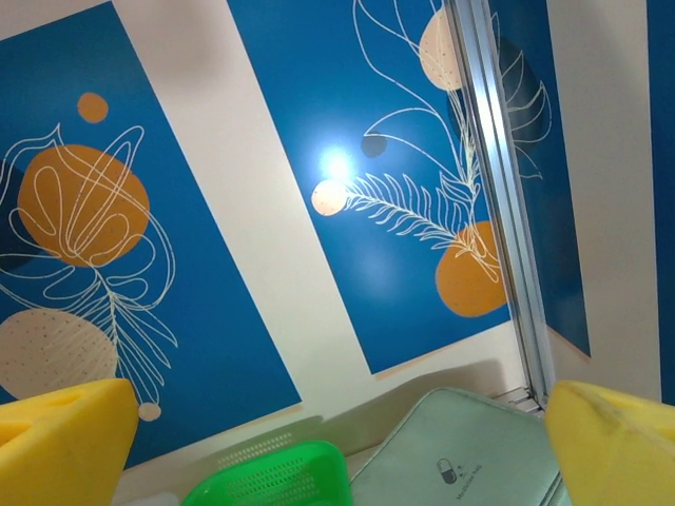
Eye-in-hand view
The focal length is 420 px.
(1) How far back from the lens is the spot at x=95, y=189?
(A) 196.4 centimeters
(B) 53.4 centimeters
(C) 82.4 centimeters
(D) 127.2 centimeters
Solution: B
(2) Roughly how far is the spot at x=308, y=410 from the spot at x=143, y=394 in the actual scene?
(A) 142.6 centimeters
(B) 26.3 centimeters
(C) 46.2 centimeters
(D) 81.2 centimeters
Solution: B
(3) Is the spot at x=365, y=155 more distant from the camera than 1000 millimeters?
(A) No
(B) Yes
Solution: A
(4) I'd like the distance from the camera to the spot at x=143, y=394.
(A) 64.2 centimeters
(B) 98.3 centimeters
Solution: A
